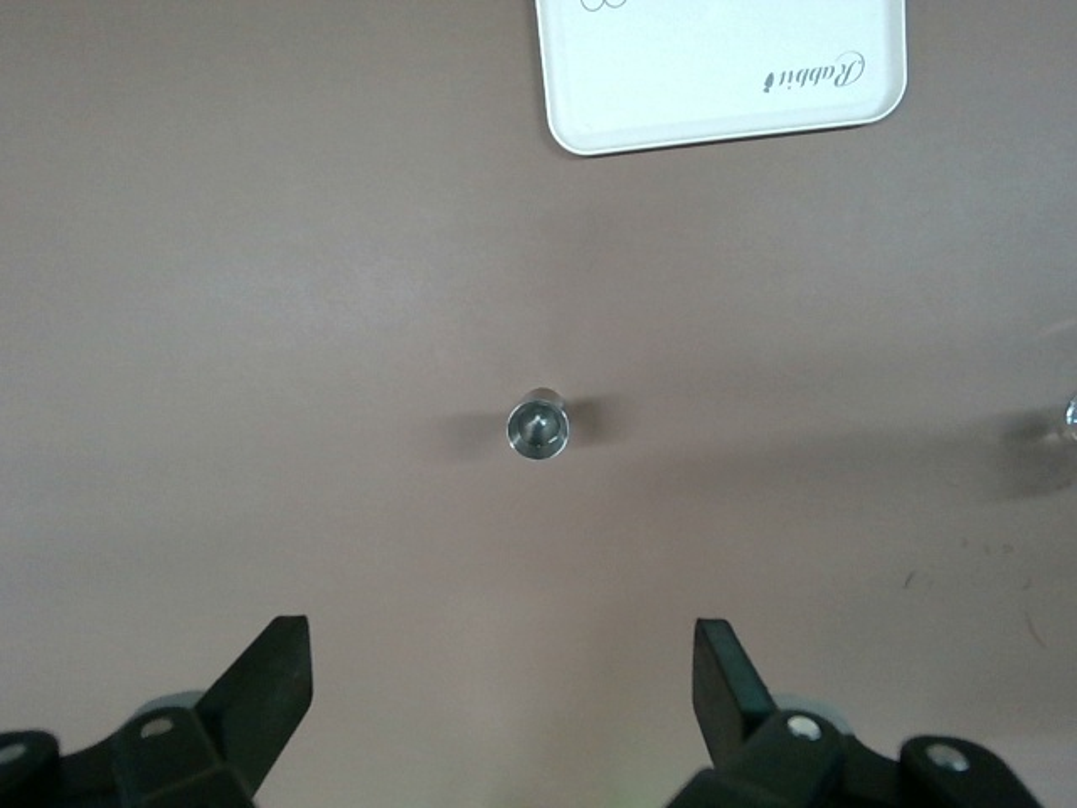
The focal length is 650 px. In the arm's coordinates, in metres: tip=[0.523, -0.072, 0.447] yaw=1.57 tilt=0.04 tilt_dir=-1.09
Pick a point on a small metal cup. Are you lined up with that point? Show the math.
Small metal cup: at (535, 428)
Where the gripper would land: (547, 444)
Offset right in the picture: about -0.009 m
Offset up in the picture: about 0.013 m
Picture right, in the arm's axes = (cos(yaw), sin(yaw)) = (cos(1.57), sin(1.57)) = (0.001, 1.000)
Picture up, in the arm's axes = (-sin(yaw), cos(yaw)) = (-1.000, 0.001)
Move = offset right * picture right + offset up * picture up = -0.009 * (0.001, 1.000) + 0.013 * (-1.000, 0.001) = (-0.013, -0.009) m
Target = tip + move = (0.523, -0.072) + (-0.013, -0.009) = (0.510, -0.081) m
Length of the move = sqrt((-0.013)^2 + (-0.009)^2) = 0.016 m
Lined up (within 0.02 m)? 0.016 < 0.02, so yes
